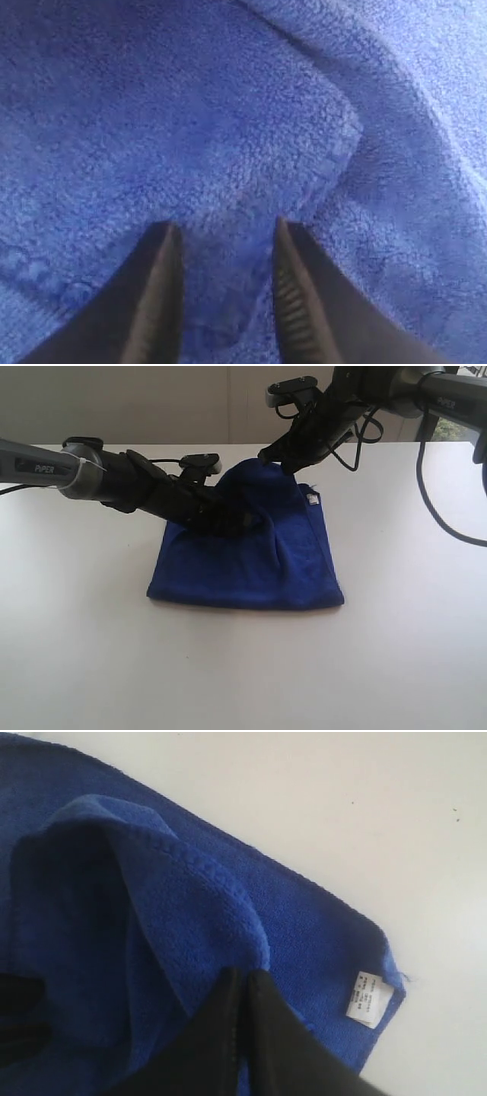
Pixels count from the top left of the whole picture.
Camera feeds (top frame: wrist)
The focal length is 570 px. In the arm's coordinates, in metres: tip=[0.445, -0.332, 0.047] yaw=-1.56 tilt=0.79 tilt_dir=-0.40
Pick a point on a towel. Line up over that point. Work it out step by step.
Towel: at (198, 68)
Spot straight below the gripper: (198, 269)
Gap right in the picture ~ 0.001 m
Gap up in the picture ~ 0.054 m
Picture right, in the arm's axes = (cos(yaw), sin(yaw)) = (cos(-1.56), sin(-1.56)) = (0.011, -1.000)
Picture up, in the arm's axes = (-sin(yaw), cos(yaw)) = (1.000, 0.011)
Move = gap right * picture right + gap up * picture up = 0.001 * (0.011, -1.000) + 0.054 * (1.000, 0.011) = (0.054, 0.000) m
Target = tip + move = (0.445, -0.332) + (0.054, 0.000) = (0.499, -0.332) m
Distance to move = sqrt(0.054**2 + 0.000**2) = 0.054 m
Lined up before the move (within 0.02 m)? 0.054 >= 0.02, so no
